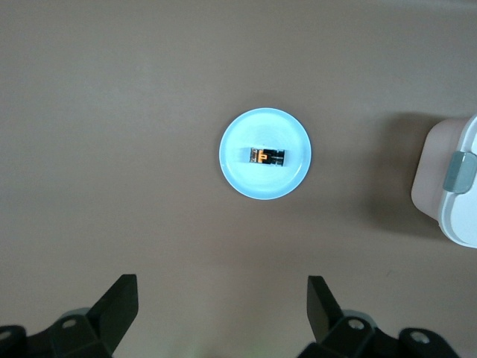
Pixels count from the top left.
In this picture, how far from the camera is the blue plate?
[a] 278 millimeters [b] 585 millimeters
[b] 585 millimeters
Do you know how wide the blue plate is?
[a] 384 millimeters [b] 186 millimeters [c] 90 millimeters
[b] 186 millimeters
